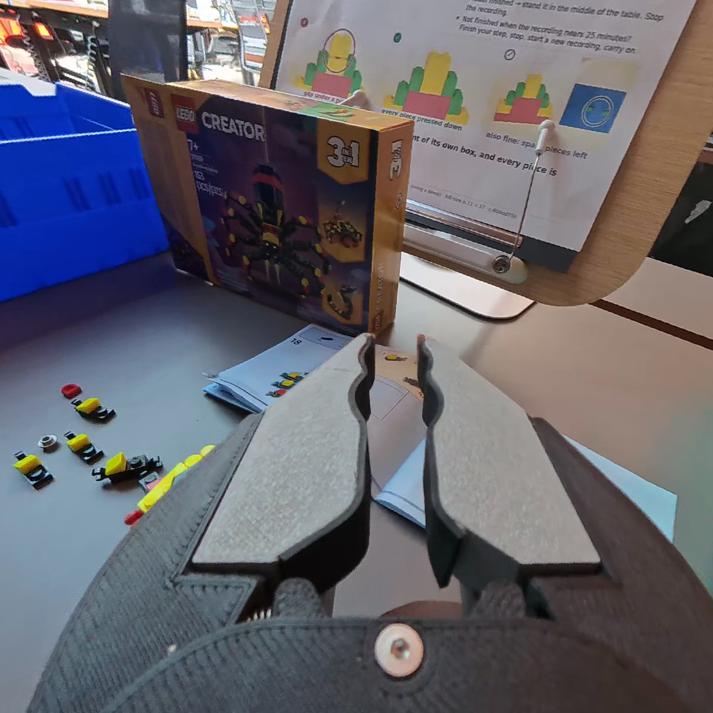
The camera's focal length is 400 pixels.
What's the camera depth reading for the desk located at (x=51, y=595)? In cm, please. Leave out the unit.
16.6
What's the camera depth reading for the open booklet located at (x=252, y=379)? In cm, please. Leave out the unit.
25.5
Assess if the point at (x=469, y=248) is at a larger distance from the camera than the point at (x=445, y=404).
yes
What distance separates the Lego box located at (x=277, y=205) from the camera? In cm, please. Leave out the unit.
27.4
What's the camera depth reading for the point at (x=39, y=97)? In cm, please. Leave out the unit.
45.2
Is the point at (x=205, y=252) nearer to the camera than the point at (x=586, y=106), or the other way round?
point at (x=586, y=106)
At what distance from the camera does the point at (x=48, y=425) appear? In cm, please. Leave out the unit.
23.5
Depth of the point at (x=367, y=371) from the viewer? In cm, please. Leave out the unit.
11.8
